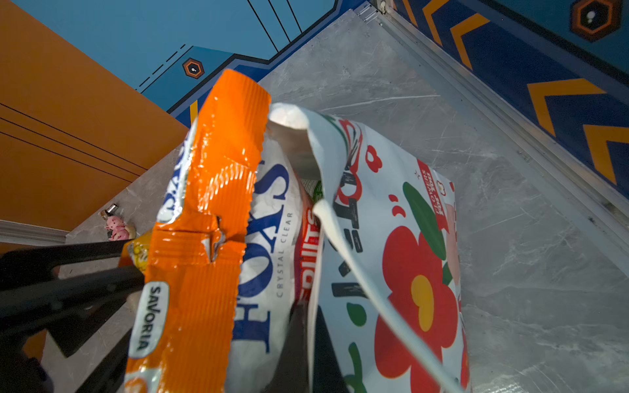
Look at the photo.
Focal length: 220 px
Camera-to-point at (469, 225) range?
=> Close to 287 millimeters.
Seen from the camera, which is farther off, the point at (181, 115) or the point at (415, 273)?
=> I think the point at (181, 115).
Between the point at (469, 225) and the point at (423, 254), how far is it?
=> Somewhere around 190 millimeters.
Give an estimate of the distance between the point at (244, 26) and the point at (558, 267).
=> Somewhere around 651 millimeters.
What's the length of the vector from the point at (181, 115) to the point at (415, 273)?
=> ~666 millimeters
Which object has the greater depth, the point at (423, 254) or the point at (244, 26)?
=> Probably the point at (244, 26).
In terms of distance from the camera, does the point at (558, 267) exceed the point at (555, 183)?
=> no
